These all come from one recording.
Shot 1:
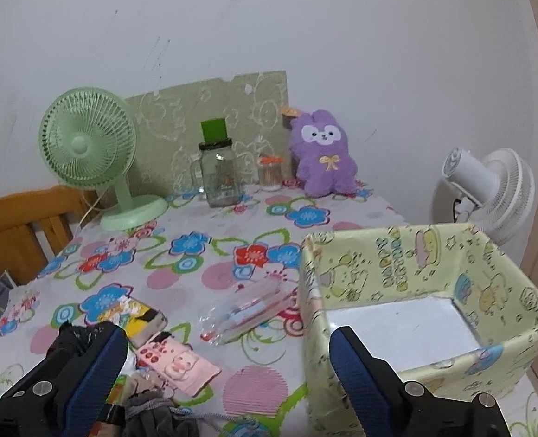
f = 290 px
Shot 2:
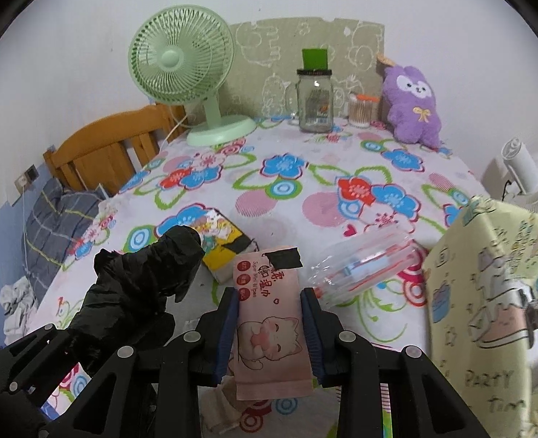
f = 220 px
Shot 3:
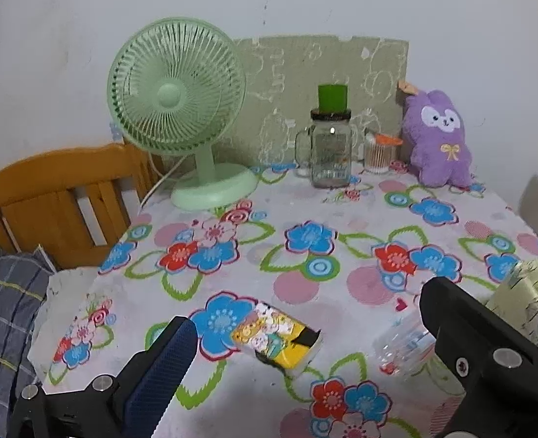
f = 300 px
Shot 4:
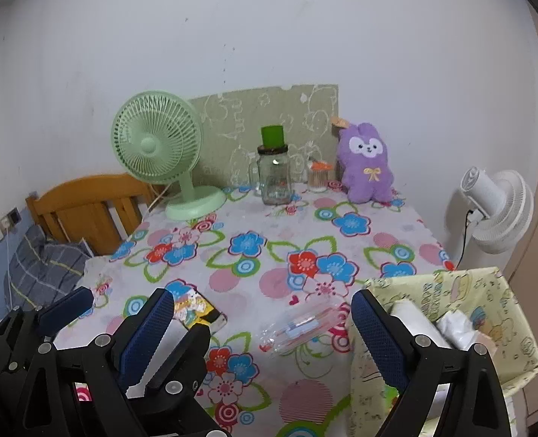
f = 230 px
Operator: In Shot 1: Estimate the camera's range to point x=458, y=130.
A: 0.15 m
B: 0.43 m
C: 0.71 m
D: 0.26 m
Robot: C: 0.71 m
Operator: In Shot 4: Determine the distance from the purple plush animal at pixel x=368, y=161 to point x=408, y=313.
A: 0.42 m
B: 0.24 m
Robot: A: 0.42 m
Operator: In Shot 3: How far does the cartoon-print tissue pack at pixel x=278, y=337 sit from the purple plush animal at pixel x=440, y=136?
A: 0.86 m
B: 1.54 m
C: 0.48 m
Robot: C: 0.48 m
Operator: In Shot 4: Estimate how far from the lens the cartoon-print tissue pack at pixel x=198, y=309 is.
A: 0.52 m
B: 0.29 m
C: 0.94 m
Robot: B: 0.29 m
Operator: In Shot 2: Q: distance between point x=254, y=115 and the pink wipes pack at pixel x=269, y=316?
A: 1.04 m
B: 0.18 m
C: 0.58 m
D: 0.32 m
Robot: C: 0.58 m
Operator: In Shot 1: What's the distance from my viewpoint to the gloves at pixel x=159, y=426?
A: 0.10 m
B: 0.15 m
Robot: B: 0.15 m
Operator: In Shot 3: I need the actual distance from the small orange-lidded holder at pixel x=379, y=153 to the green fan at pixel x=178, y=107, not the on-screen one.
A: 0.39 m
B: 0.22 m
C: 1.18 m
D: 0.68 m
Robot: A: 0.39 m
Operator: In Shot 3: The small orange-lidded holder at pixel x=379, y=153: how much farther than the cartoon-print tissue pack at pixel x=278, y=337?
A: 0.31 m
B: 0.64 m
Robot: A: 0.31 m
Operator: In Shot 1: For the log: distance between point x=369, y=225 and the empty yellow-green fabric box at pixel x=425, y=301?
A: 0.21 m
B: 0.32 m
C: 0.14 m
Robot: A: 0.21 m
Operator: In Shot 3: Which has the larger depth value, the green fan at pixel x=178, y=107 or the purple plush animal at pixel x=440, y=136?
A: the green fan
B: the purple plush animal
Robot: B: the purple plush animal
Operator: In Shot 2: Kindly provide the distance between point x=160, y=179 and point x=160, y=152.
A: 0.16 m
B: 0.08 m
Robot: A: 0.16 m
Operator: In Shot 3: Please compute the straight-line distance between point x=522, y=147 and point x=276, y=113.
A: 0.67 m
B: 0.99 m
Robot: A: 0.67 m
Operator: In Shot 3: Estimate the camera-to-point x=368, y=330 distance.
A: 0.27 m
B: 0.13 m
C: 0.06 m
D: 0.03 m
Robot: A: 0.27 m
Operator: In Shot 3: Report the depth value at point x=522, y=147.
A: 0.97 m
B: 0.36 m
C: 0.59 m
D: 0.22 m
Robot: C: 0.59 m
